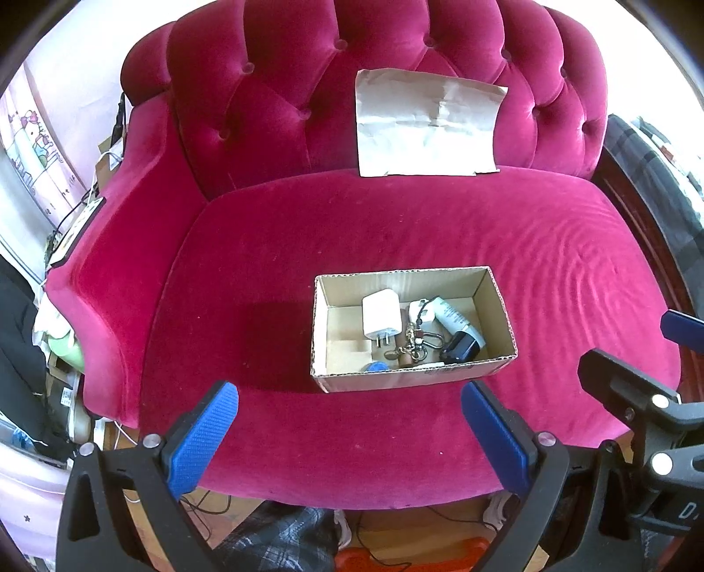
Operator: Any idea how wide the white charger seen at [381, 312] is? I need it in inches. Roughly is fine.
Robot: The white charger seen at [381, 312]: about 2 inches.
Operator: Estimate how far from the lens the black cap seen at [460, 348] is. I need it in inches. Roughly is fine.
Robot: The depth is 11 inches.
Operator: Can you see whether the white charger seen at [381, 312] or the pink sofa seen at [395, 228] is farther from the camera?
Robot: The more distant is the pink sofa.
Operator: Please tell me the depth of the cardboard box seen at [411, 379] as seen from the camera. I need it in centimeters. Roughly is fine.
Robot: It's about 27 centimeters away.
